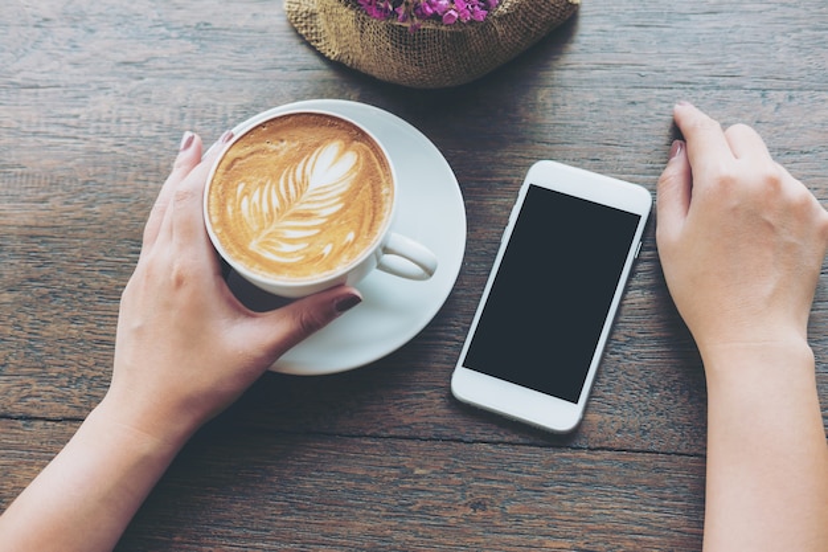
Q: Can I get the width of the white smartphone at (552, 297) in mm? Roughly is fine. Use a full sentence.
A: The breadth of the white smartphone at (552, 297) is about 71 mm.
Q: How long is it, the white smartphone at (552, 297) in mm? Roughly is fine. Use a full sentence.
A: The actual length of the white smartphone at (552, 297) is close to 140 mm.
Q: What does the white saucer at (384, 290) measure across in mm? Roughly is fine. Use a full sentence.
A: From the image, the width of the white saucer at (384, 290) is estimated at 129 mm.
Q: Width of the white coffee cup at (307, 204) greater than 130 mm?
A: No
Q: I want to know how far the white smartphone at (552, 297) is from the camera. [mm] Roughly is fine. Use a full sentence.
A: Judging by eye, the white smartphone at (552, 297) is 649 mm from the camera.
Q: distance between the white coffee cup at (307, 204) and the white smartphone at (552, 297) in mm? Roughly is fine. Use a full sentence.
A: The actual distance between the white coffee cup at (307, 204) and the white smartphone at (552, 297) is close to 150 mm.
